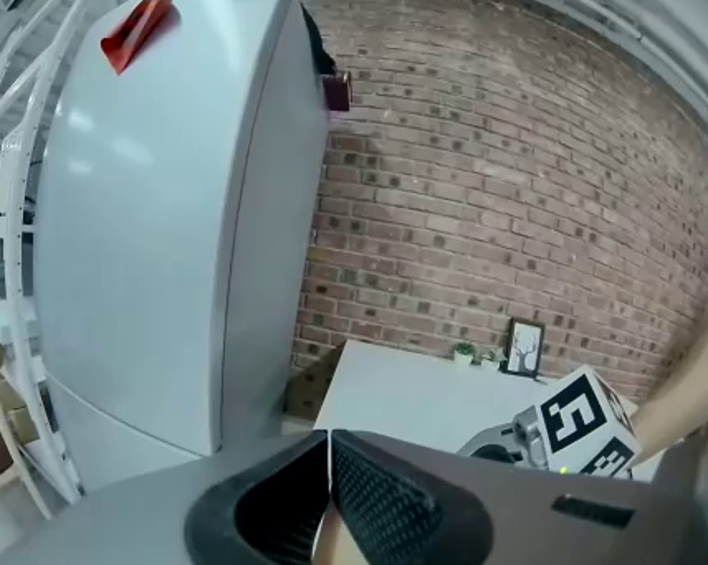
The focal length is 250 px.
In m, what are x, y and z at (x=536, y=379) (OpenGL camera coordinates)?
(0.707, -0.348, -0.812)

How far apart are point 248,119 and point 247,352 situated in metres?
0.378

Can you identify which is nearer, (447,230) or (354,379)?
(354,379)

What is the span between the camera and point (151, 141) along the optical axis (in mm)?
260

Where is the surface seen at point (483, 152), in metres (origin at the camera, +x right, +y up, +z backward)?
(0.469, 0.471, -0.824)

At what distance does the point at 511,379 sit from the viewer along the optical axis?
78.0cm

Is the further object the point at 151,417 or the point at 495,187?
the point at 495,187

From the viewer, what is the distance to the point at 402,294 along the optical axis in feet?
2.870

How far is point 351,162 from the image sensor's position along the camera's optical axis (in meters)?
0.850

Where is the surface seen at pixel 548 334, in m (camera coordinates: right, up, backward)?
(0.771, -0.185, -0.857)

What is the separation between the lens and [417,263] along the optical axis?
86.5 cm

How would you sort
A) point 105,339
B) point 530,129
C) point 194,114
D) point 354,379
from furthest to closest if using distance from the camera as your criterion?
point 530,129
point 354,379
point 105,339
point 194,114

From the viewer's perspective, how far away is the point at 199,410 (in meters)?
0.287

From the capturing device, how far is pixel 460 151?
82.8 cm

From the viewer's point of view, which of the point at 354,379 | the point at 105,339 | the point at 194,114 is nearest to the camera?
the point at 194,114

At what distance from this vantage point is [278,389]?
2.409ft

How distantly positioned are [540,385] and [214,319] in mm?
1024

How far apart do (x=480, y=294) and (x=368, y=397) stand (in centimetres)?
58.5

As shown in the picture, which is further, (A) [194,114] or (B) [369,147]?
(B) [369,147]

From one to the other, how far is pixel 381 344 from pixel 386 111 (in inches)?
33.28

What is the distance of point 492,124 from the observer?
0.813 m

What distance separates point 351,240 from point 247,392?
59.8 centimetres

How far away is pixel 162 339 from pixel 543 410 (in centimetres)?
44.9
